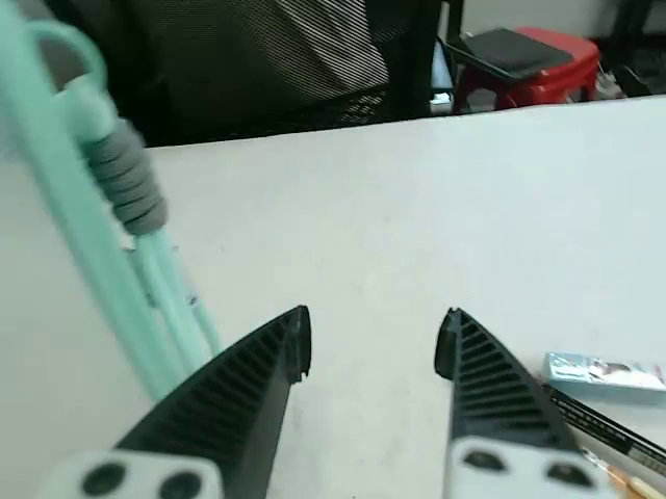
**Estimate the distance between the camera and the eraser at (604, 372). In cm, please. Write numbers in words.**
Twenty-three centimetres.

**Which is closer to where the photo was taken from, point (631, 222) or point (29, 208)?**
Point (631, 222).

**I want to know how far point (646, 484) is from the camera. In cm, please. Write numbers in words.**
Twenty centimetres.

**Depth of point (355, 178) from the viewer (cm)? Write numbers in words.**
Forty-one centimetres.

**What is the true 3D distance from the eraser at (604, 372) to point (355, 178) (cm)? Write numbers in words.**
Twenty-five centimetres.

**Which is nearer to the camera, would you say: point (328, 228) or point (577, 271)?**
Point (577, 271).

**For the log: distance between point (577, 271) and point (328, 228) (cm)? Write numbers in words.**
Eighteen centimetres.

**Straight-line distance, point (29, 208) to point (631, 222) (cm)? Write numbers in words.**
Fifty centimetres.

